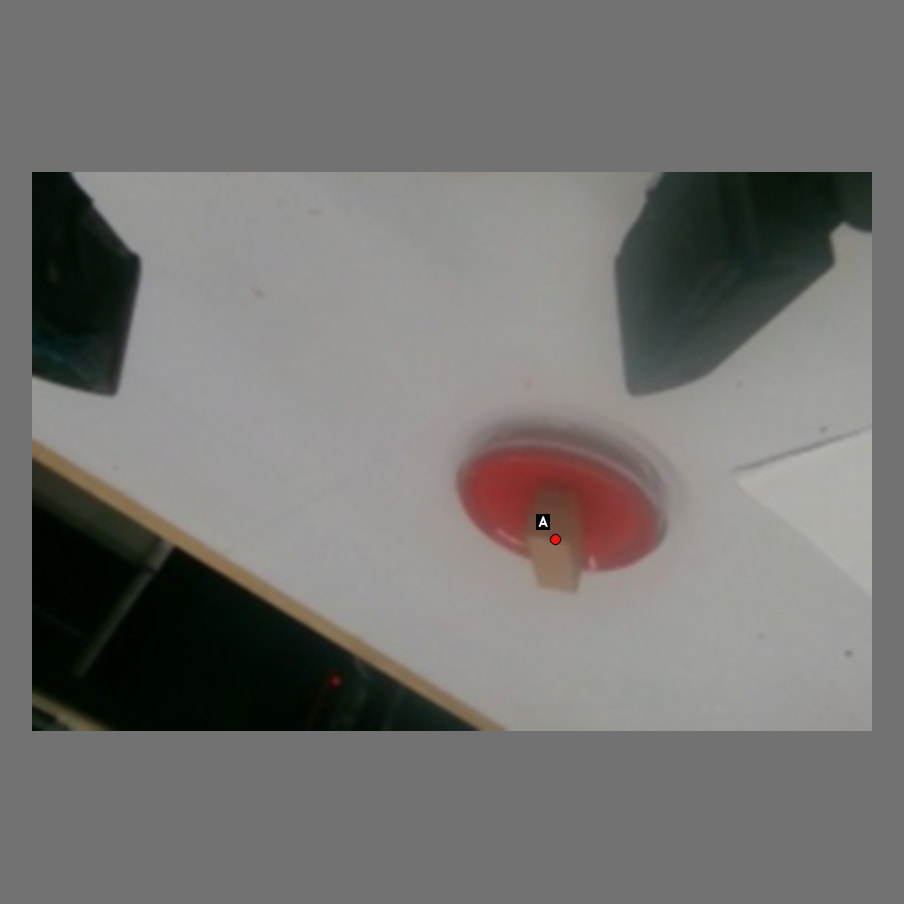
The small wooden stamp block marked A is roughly 2 cm across.
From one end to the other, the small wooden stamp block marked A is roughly 4 cm.
